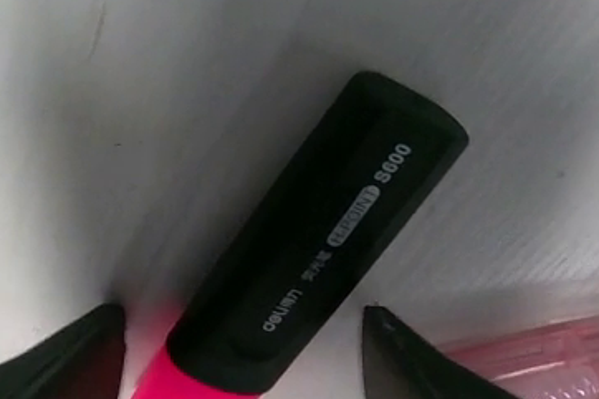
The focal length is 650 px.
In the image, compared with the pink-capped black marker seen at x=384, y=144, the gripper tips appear lower.
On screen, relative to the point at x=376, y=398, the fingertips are higher.
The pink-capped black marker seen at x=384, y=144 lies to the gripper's right.
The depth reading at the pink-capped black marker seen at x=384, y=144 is 10.6 cm.
